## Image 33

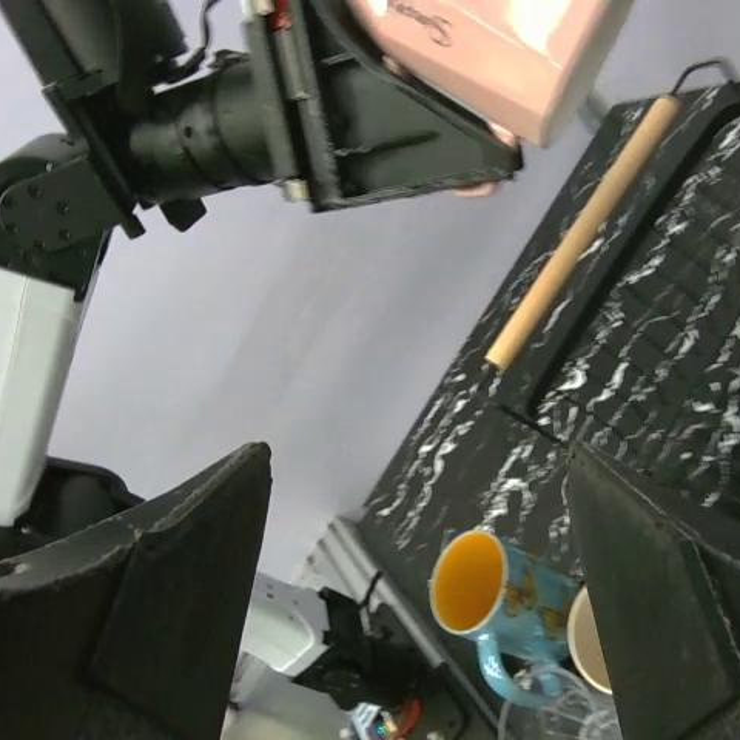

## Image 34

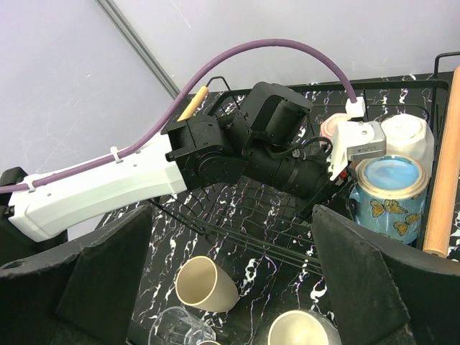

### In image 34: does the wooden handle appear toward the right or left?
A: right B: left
A

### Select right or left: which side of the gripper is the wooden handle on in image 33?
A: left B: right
B

